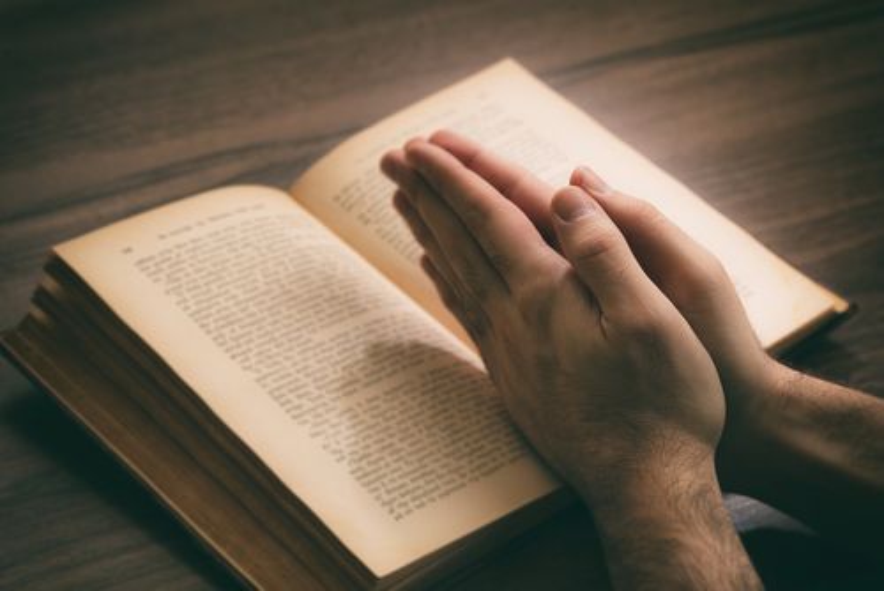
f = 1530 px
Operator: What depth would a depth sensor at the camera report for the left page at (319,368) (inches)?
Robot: 22
